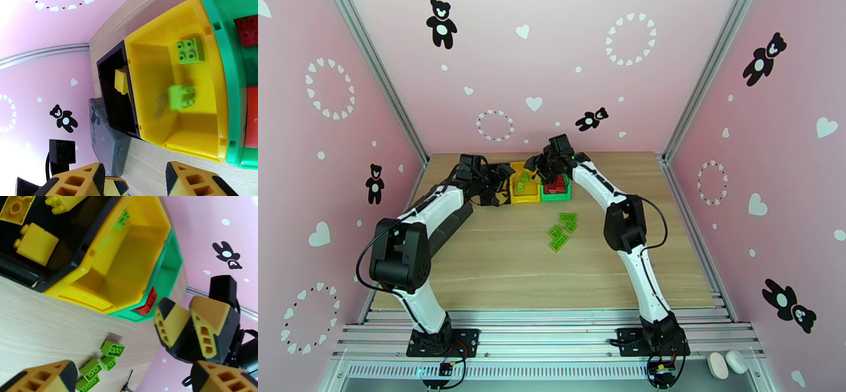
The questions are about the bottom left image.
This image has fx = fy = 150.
(1) Quick one: depth of the small screwdriver at pixel column 126, row 388? Answer in millimeters. Digits only.
Solution: 502
(2) The spot at column 181, row 272 — depth? Answer in millimeters. Digits only.
Solution: 600
(3) Estimate the distance from the camera to the spot at column 216, row 303. Answer in millimeters. Digits only.
Solution: 121
